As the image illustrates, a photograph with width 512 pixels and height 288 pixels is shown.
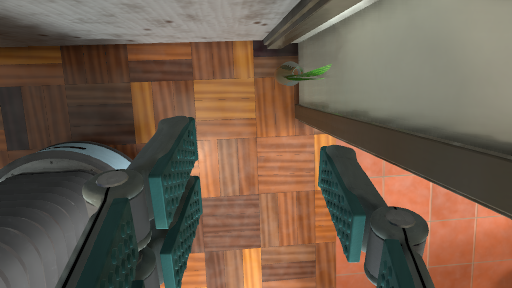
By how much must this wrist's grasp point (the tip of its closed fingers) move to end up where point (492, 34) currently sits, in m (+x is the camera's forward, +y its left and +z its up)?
(0.242, -0.247, 0.131)

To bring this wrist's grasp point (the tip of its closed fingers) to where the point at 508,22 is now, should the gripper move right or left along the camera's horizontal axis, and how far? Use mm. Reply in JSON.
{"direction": "right", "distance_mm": 248}

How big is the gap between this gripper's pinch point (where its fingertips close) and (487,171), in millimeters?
334

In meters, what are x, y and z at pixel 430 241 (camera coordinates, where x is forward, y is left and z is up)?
(1.461, -0.715, -0.400)

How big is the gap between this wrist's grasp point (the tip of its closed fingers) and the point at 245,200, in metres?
1.238

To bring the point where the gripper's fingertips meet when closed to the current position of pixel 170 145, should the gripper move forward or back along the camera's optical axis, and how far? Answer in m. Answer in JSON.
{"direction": "back", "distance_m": 0.019}

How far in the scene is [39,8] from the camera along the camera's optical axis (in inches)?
25.47

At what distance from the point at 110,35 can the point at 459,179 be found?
3.102ft

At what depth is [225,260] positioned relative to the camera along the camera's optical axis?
1385 millimetres

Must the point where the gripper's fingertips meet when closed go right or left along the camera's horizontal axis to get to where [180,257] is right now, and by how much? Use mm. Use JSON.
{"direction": "left", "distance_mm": 26}

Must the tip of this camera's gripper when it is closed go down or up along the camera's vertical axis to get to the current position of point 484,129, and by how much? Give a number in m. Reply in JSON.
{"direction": "up", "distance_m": 0.032}

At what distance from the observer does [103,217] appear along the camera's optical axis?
0.078m

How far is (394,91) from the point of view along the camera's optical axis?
59.1 cm

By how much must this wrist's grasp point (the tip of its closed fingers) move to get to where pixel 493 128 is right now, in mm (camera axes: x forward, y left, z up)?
(248, -252, 33)

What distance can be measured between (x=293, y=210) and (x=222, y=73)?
1.914 feet

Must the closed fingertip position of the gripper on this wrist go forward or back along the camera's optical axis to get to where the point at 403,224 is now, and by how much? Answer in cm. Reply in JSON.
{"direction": "back", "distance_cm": 3.8}

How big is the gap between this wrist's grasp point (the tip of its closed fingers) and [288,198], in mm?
1259

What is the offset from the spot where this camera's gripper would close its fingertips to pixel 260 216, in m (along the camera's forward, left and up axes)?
(1.238, -0.016, -0.262)

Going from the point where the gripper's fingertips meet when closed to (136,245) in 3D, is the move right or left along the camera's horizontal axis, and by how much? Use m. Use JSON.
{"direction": "left", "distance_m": 0.032}

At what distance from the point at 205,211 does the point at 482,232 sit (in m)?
1.143
